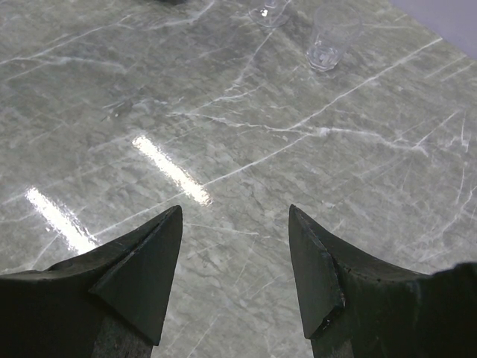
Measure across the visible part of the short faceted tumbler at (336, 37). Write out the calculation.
Actual span ≈ 6.5 cm
Opposite edges: (312, 32), (352, 41)
Span in pixels = √((352 - 312)² + (41 - 32)²) = 41 px
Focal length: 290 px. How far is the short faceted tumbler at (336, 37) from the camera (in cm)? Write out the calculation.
Depth = focal length × actual span / span in pixels = 290 × 6.5 / 41 = 46.0 cm
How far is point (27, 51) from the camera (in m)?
0.417
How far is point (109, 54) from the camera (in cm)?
42.3
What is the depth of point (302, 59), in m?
0.441
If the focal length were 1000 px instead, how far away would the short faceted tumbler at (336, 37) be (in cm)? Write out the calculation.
Depth = focal length × actual span / span in pixels = 1000 × 6.5 / 41 = 158.5 cm
